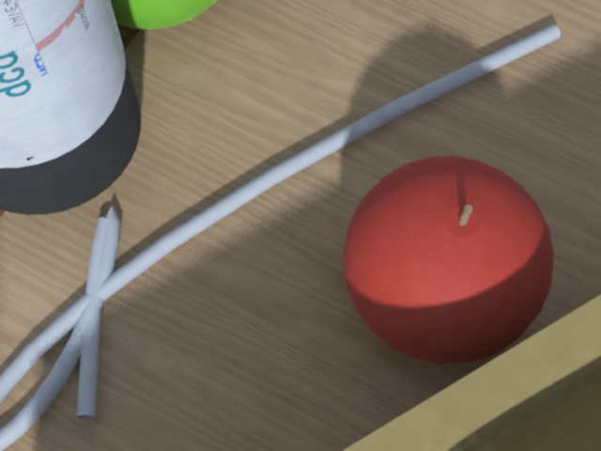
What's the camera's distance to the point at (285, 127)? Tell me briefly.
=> Maybe 37.6 cm.
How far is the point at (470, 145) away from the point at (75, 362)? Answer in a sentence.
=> It comes to 17.0 cm.
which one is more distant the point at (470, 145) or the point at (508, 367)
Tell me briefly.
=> The point at (470, 145), I'd say.
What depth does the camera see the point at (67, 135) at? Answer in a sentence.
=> It's about 31.7 cm away.
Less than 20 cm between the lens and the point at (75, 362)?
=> no
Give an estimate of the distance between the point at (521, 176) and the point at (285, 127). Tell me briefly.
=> Best guess: 9.4 cm.
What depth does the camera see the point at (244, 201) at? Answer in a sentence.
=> The depth is 35.9 cm.
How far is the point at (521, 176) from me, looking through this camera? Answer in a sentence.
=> The point at (521, 176) sits about 36.9 cm away.
